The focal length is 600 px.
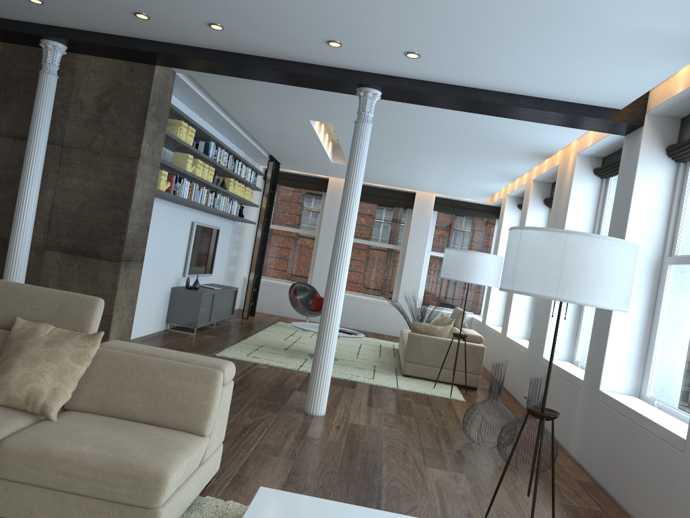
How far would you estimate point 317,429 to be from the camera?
4.80m

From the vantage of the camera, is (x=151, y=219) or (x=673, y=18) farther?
(x=151, y=219)

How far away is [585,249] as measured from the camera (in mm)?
3046

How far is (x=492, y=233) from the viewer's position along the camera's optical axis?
12498mm

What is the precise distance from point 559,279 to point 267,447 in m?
2.32

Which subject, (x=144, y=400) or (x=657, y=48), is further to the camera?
(x=657, y=48)

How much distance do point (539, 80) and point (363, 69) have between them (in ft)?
4.70

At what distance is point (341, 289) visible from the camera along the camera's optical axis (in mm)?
5251

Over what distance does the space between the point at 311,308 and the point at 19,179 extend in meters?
5.98

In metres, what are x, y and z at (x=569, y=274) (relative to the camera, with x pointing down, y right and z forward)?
(0.08, 1.15, 3.06)

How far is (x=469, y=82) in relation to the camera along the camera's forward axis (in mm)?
4933

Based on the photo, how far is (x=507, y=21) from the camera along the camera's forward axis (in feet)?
12.1

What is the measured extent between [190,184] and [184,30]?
2735 millimetres

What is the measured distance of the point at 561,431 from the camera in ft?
18.7

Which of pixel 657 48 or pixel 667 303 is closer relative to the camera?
pixel 657 48

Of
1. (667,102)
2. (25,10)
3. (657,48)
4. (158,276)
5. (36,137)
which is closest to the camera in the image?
(657,48)

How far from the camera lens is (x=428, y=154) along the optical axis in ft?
26.8

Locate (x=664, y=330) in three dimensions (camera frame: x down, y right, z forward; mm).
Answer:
(559, 2514, 4699)

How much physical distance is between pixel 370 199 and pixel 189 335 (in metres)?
5.56

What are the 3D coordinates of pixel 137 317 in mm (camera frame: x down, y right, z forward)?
(710, -2532, 7278)

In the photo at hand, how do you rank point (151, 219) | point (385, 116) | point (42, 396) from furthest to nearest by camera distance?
point (151, 219)
point (385, 116)
point (42, 396)

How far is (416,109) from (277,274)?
7302mm

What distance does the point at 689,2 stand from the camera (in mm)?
3097
